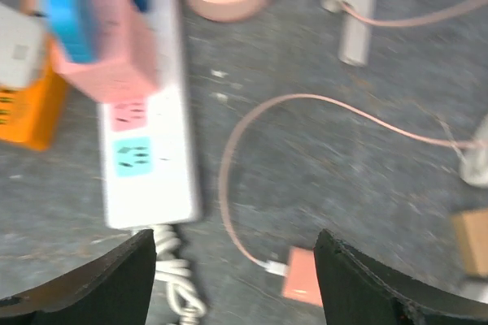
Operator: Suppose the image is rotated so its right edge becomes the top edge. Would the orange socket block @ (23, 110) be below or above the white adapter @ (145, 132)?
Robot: below
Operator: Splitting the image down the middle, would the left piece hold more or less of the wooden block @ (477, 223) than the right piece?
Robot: less
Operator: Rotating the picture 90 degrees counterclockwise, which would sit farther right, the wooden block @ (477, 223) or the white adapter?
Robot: the wooden block
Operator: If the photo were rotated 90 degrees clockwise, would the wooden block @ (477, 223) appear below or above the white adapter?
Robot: below
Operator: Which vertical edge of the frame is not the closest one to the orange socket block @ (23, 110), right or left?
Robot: right
